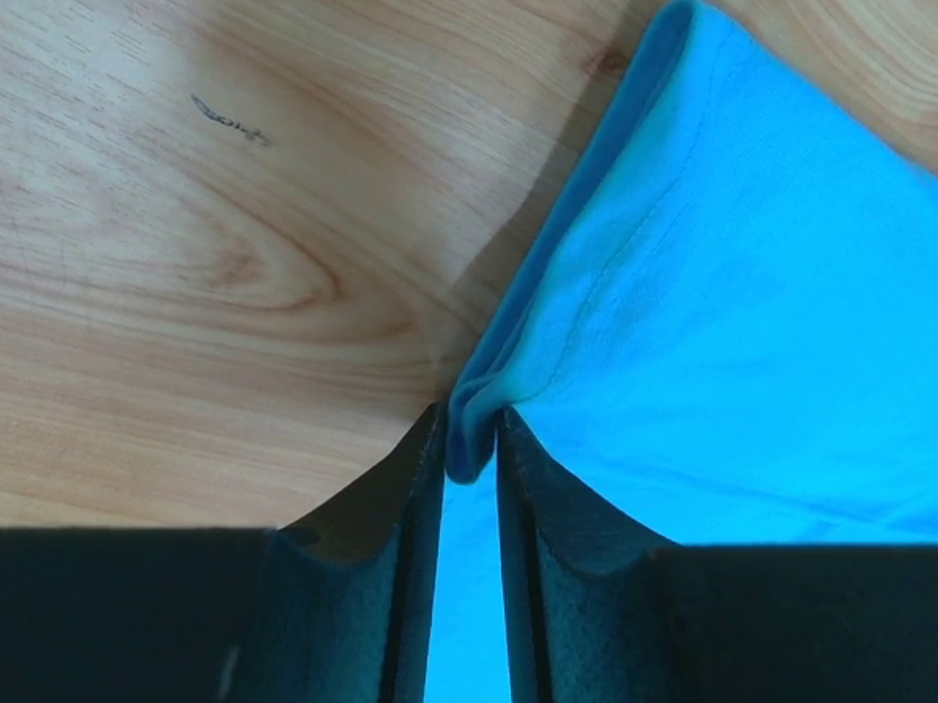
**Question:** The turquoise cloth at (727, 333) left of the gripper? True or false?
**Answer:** false

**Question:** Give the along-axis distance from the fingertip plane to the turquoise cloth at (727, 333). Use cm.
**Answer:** 2.2 centimeters

